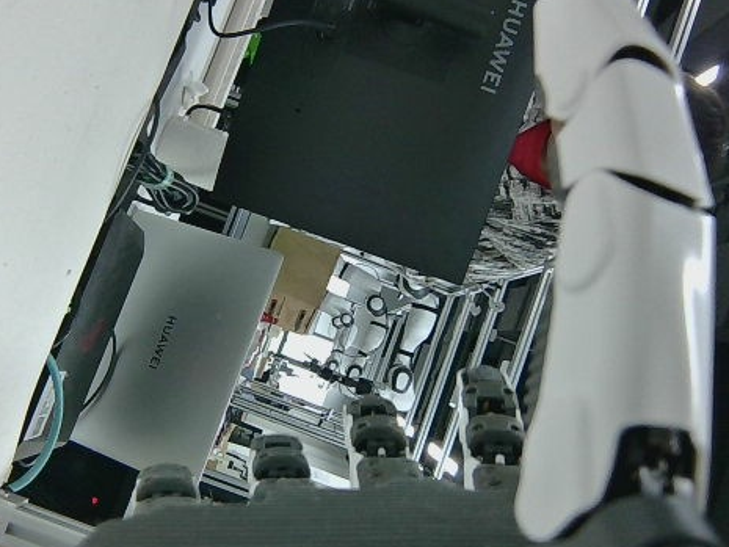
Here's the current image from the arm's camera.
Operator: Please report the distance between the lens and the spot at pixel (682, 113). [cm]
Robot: 9.8 centimetres
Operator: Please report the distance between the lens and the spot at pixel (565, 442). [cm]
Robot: 8.6 centimetres
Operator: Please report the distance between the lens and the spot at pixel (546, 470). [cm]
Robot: 8.8 centimetres
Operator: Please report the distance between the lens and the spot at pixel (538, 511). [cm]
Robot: 8.8 centimetres
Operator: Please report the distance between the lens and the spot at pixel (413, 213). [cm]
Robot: 83.4 centimetres
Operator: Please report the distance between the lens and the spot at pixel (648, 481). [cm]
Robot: 8.0 centimetres
